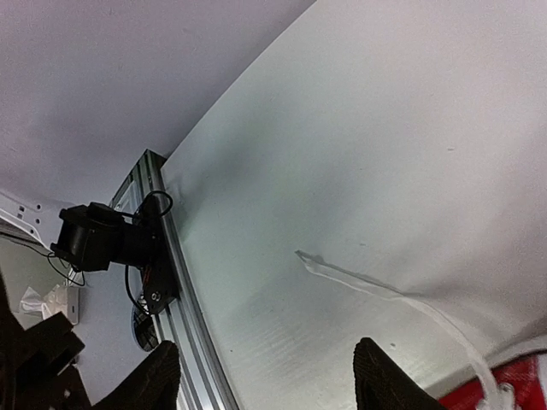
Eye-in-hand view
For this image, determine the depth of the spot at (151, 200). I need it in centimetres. Somewhere near 46.7 cm.
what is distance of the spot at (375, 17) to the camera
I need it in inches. Depth: 12.4 in.
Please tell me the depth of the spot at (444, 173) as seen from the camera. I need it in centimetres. Depth: 22.1 cm.
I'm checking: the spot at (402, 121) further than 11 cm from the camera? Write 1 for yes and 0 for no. 1
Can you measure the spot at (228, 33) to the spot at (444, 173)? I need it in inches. About 14.8 in apart.
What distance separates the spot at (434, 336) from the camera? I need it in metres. Somewhere near 0.189 m.
